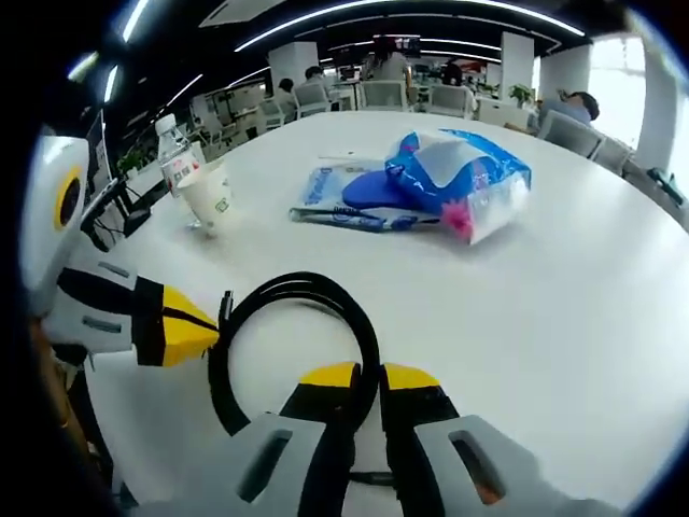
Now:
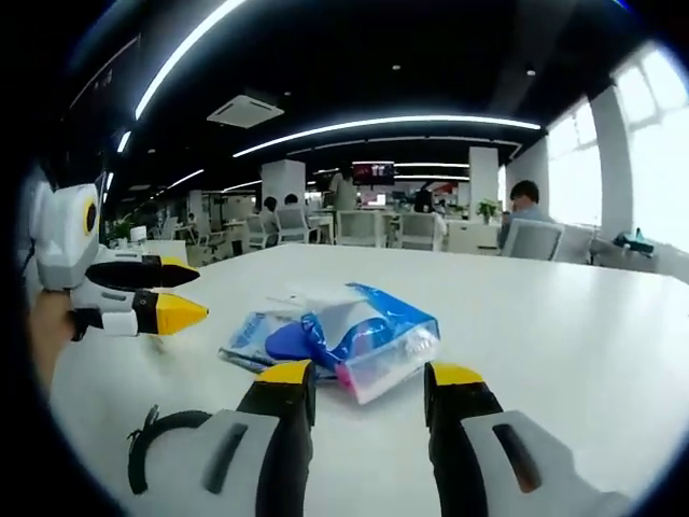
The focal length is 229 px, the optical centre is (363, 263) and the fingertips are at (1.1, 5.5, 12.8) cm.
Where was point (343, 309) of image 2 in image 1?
[450, 146]
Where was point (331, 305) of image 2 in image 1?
[436, 142]
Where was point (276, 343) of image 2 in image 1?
[356, 193]
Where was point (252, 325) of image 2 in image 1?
[320, 181]
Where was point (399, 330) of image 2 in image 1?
[506, 172]
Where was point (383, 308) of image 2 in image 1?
[486, 150]
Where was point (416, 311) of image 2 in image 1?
[513, 158]
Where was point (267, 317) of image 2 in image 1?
[335, 170]
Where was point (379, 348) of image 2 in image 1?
[493, 186]
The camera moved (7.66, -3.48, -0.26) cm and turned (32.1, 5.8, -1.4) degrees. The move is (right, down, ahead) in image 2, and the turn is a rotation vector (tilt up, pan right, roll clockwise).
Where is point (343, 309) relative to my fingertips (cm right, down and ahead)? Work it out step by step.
Same point in image 1: (450, 146)
Lens distortion: too large to triangulate
Depth: about 21.2 cm
Right of the camera: about -1.8 cm
Down from the camera: about 4.4 cm
Offset = (right, down, depth) - fingertips = (-1.8, 4.4, 21.2) - (1.1, 5.5, 12.8) = (-2.9, -1.1, 8.4) cm
Would the fingertips close on that exact spot? no
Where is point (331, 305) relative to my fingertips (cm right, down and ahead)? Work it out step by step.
Same point in image 1: (436, 142)
Lens distortion: too large to triangulate
Depth: about 21.8 cm
Right of the camera = (x - centre x) * depth / focal length = (331 - 363) * 21.8 / 229 = -3.0 cm
Down from the camera = (y - centre y) * depth / focal length = (305 - 263) * 21.8 / 229 = 4.0 cm
Offset = (right, down, depth) - fingertips = (-3.0, 4.0, 21.8) - (1.1, 5.5, 12.8) = (-4.1, -1.5, 9.0) cm
Would the fingertips close on that exact spot? no
